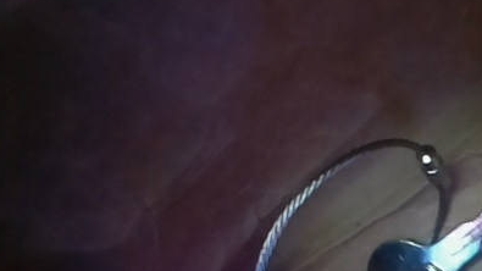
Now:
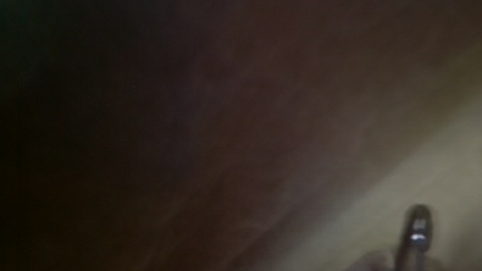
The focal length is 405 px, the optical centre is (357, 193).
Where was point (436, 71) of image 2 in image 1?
out of view
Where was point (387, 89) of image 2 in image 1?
out of view
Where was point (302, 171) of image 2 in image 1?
[387, 55]
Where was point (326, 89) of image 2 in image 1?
out of view
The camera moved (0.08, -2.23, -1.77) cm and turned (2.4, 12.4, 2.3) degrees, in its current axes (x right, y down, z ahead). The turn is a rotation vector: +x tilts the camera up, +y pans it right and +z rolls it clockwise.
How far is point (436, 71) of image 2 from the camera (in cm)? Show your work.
Match in image 1: out of view, so can't triangulate
Depth by eye ≈ 11.4 cm
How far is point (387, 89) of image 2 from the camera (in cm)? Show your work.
Match in image 1: out of view, so can't triangulate
Depth by eye ≈ 11.1 cm
